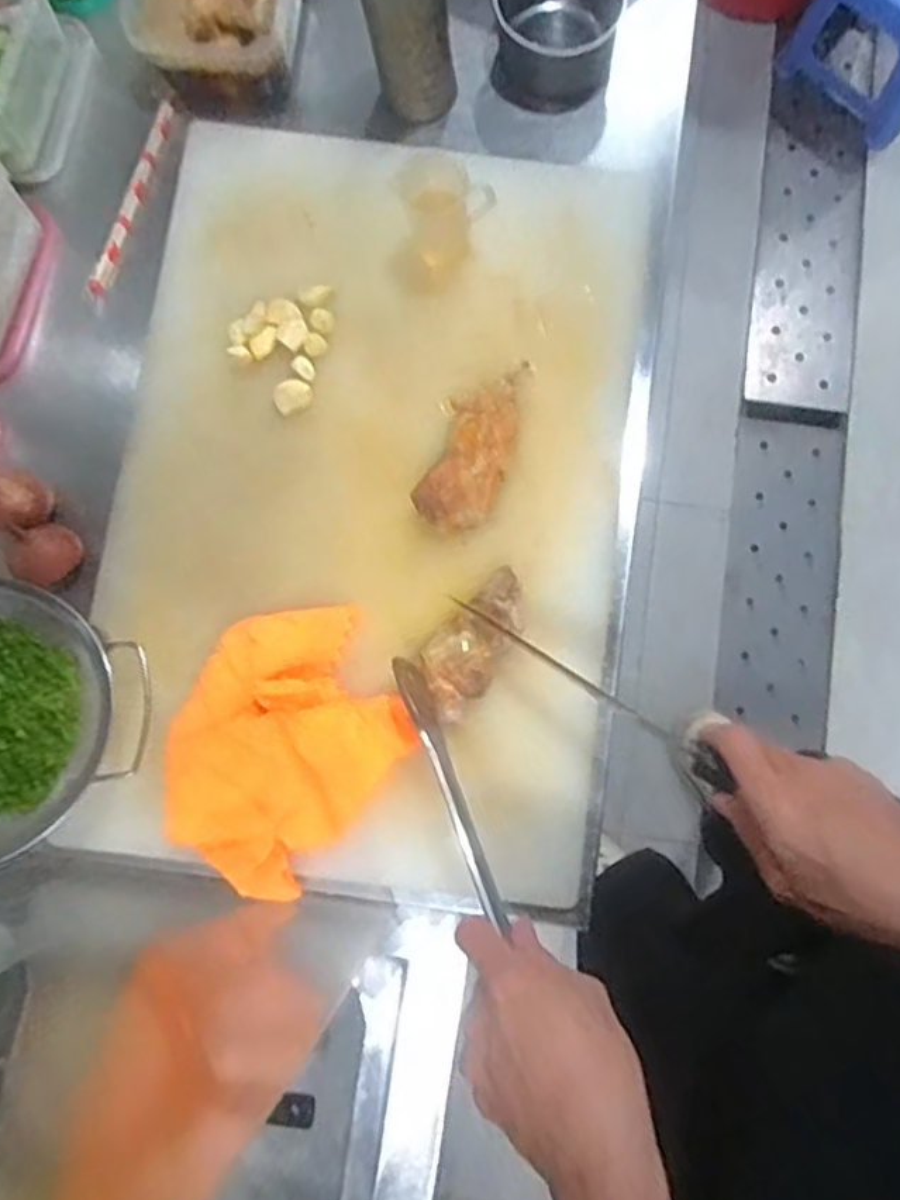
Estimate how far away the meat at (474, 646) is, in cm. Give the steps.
Edge pixels: (427, 683), (521, 591)
Physical size ≈ 9.8 cm
Size in pixels = √((521 − 427)² + (683 − 591)²) = 132 px
Focal length ≈ 820 px
Distance from the camera = focal length × physical size / size in pixels = 820 × 9.8 / 132 = 60.9 cm
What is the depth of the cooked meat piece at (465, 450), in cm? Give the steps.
Edge pixels: (521, 364), (445, 534)
Physical size ≈ 14.6 cm
Size in pixels = √((521 − 445)² + (534 − 364)²) = 186 px
Distance from the camera = focal length × physical size / size in pixels = 820 × 14.6 / 186 = 64.4 cm
